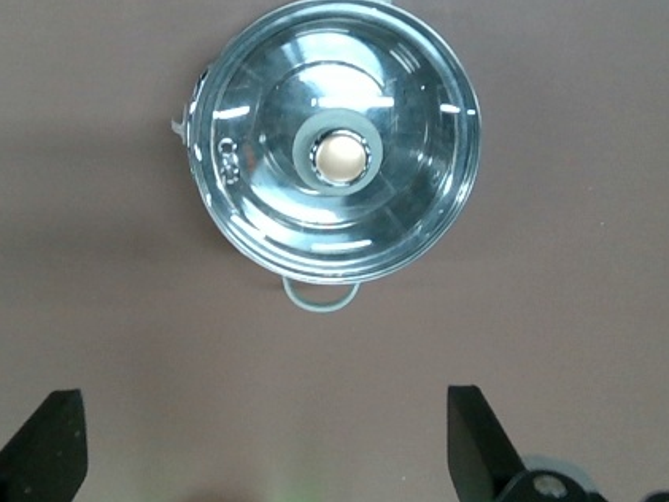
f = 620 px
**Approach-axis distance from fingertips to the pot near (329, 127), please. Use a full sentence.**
The forward offset of the pot near (329, 127) from the gripper's fingertips along the gripper's pointing direction is 31.6 cm.

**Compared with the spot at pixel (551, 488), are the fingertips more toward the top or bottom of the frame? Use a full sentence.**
The fingertips are nearer the top of the frame than the spot at pixel (551, 488).

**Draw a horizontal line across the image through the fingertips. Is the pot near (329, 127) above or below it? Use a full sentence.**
The pot near (329, 127) appears above the fingertips in the image.

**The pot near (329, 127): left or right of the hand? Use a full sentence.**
Compared with the jaws, the pot near (329, 127) is off to the right.

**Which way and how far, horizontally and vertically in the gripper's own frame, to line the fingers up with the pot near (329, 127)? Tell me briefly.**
It's 3.1 cm to the right and 5.9 cm up.

